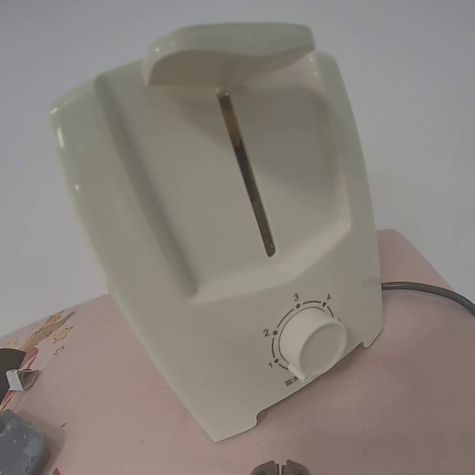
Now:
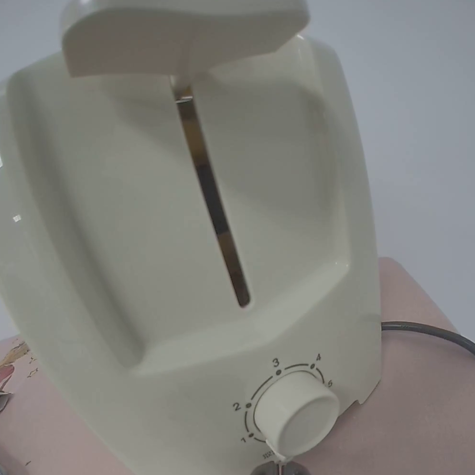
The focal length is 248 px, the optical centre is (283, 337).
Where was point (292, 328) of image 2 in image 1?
[307, 271]
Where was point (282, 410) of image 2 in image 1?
[302, 333]
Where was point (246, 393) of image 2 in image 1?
[273, 322]
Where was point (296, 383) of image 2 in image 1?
[312, 315]
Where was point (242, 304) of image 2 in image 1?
[269, 254]
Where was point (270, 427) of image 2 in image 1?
[292, 349]
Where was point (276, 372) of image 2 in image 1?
[296, 305]
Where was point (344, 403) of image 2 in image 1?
[351, 340]
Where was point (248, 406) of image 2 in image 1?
[274, 333]
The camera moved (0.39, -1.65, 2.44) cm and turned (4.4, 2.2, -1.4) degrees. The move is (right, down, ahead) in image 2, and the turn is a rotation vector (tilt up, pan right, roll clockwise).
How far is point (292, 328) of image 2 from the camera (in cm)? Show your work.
Match in image 1: (307, 271)
Lens distortion: small
Corrected for the turn = (307, 271) rotated by (-4.4, -2.2, 1.4) degrees = (298, 292)
Disparity in y = 292 − 328 = -36 px
Pixels from centre = 292 − 337 = -45 px
Depth = (focal length × move down − pixels from centre × move ahead) ÷ disparity = (248 × (-1.65) − (-45) × 2.44) ÷ (-36) = (-409.2 − (-109.8)) ÷ (-36) = -299.4 ÷ (-36) = 8.3 cm
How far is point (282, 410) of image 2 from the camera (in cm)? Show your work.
Match in image 1: (302, 333)
Lens distortion: small
Corrected for the turn = (302, 333) rotated by (-4.4, -2.2, 1.4) degrees = (292, 352)
Disparity in y = 352 − 410 = -58 px
Pixels from centre = 352 − 337 = 15 px
Depth = (focal length × move down − pixels from centre × move ahead) ÷ disparity = (248 × (-1.65) − 15 × 2.44) ÷ (-58) = (-409.2 − 36.6) ÷ (-58) = -445.8 ÷ (-58) = 7.7 cm
